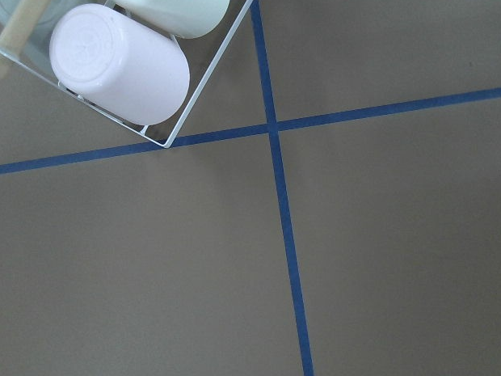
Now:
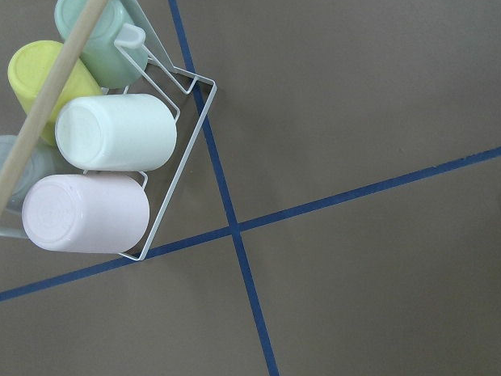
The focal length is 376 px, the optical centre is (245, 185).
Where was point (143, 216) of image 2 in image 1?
[183, 84]
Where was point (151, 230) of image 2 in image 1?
[181, 115]
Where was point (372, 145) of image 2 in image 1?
[440, 54]
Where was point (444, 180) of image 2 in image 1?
out of view
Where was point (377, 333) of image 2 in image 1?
[411, 255]
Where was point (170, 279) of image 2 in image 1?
[196, 172]
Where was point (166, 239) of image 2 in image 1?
[196, 129]
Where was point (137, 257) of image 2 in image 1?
[163, 143]
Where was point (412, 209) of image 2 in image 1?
[472, 130]
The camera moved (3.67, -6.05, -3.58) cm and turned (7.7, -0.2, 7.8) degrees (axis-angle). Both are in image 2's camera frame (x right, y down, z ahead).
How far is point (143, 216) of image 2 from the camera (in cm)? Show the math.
In image 1: (183, 84)
Lens distortion: small
Without the rotation = (183, 84) rotated by (-7.7, 0.2, -7.8) degrees = (176, 145)
Parallax in y = 145 - 216 = -71 px
Pixels from centre = 145 - 185 = -40 px
Depth = (focal length * move down - pixels from centre * move ahead) / parallax = (376 * (-6.05) - (-40) * (-3.58)) / (-71) = (-2274.8 - 143.2) / (-71) = -2418 / (-71) = 34.1 cm
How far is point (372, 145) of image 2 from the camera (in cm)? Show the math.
In image 1: (440, 54)
Lens distortion: small
Without the rotation = (440, 54) rotated by (-7.7, 0.2, -7.8) degrees = (418, 84)
Parallax in y = 84 - 145 = -61 px
Pixels from centre = 84 - 185 = -101 px
Depth = (focal length * move down - pixels from centre * move ahead) / parallax = (376 * (-6.05) - (-101) * (-3.58)) / (-61) = (-2274.8 - 361.58) / (-61) = -2636.38 / (-61) = 43.2 cm
